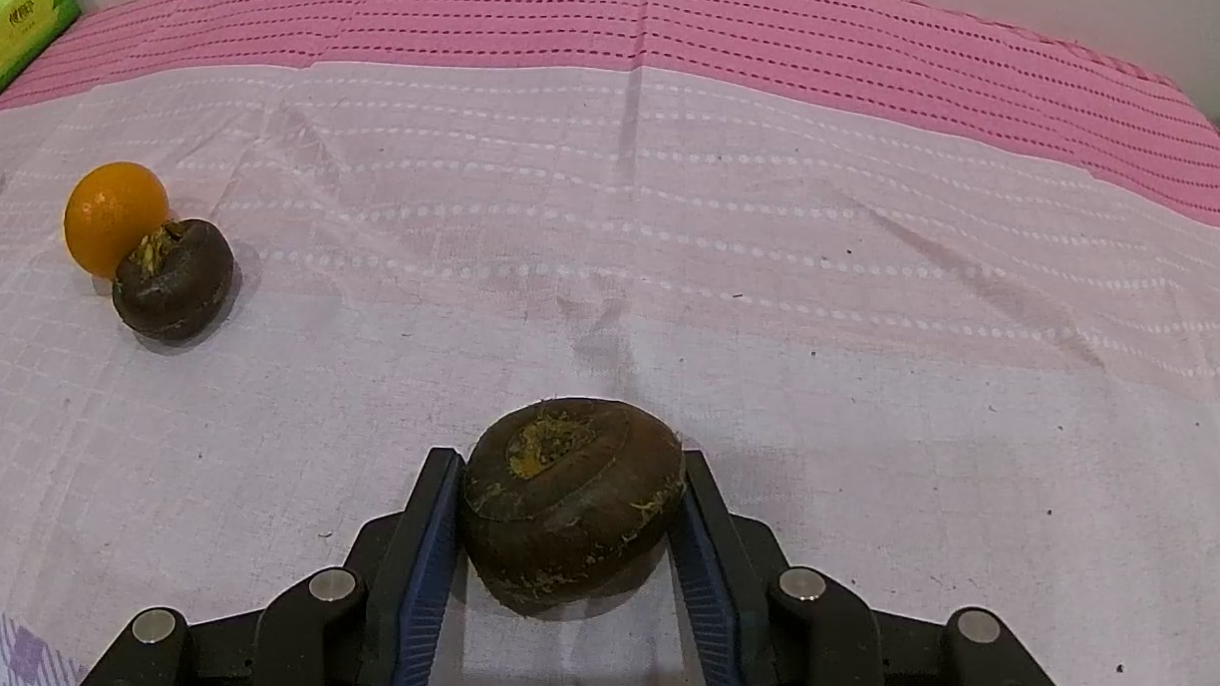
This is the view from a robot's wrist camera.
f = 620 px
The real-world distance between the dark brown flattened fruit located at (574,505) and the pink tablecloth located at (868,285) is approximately 11 cm.
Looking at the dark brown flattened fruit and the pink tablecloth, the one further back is the pink tablecloth.
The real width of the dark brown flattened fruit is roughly 4 cm.
